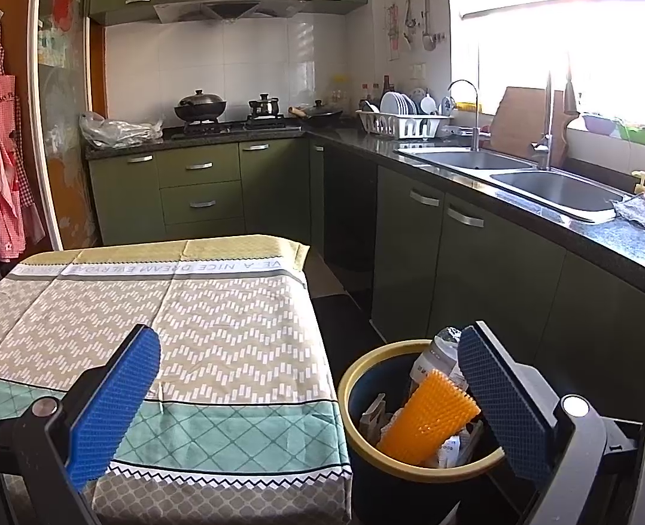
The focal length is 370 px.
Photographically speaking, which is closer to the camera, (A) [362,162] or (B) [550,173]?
(B) [550,173]

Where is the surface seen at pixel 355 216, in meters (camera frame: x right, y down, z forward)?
(0.136, -0.192, 1.528)

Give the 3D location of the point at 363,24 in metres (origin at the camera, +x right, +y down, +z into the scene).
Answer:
(0.288, -1.539, 2.046)

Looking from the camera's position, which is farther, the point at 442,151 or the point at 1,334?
the point at 442,151

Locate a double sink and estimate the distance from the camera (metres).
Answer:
[547,186], 0.950 metres

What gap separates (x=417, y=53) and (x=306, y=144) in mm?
812

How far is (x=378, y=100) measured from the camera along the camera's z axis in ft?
6.560

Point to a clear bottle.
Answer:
(437, 351)

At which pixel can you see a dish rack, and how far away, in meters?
(403, 124), 1.485 meters

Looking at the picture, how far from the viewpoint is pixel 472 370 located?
103mm

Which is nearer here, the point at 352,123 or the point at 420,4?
the point at 420,4

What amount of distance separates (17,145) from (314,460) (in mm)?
1595

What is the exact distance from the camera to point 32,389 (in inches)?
12.41

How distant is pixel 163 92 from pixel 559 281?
94.21 inches

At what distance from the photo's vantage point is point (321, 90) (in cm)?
238.6

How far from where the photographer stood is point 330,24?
220.9 cm

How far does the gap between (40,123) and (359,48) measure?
76.95 inches

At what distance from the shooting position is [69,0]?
119.4 cm

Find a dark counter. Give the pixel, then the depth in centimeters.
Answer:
(607,228), 53.8 centimeters

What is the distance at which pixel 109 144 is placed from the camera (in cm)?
169.1

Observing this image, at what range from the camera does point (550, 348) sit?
614 millimetres
